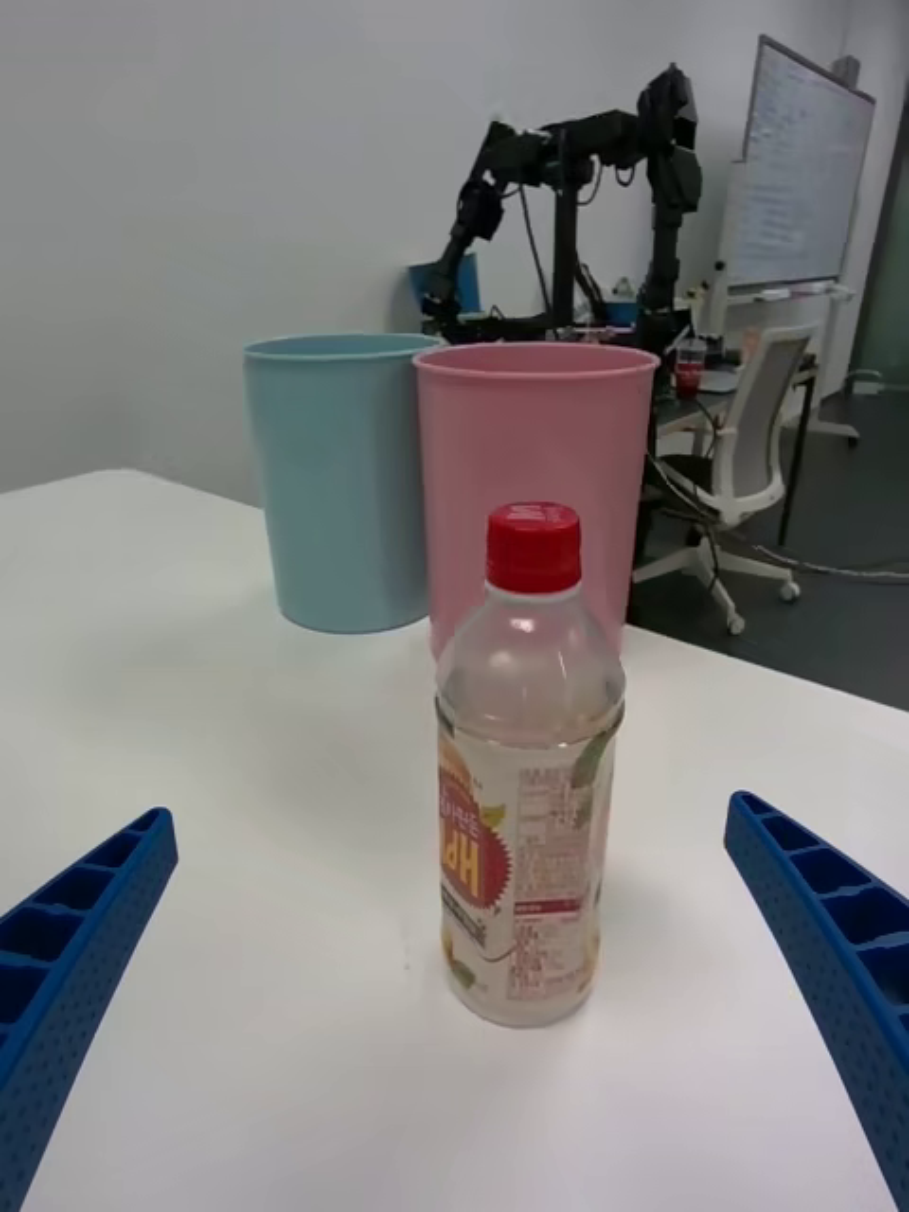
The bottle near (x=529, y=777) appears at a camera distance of 10 in.
